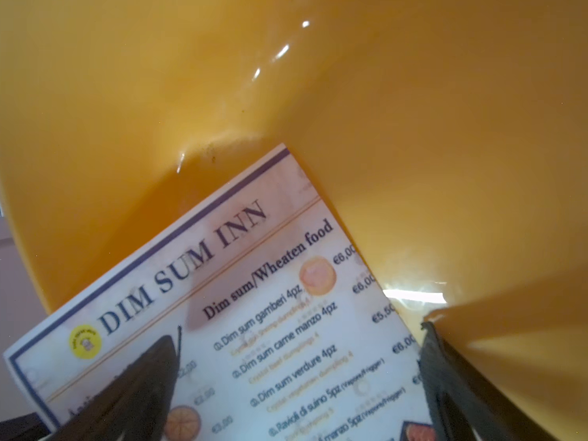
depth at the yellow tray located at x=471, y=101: 70 millimeters
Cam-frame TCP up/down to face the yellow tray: up
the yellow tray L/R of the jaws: right
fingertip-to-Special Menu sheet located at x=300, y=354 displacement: right by 1 millimeter / down by 3 millimeters / forward by 1 millimeter
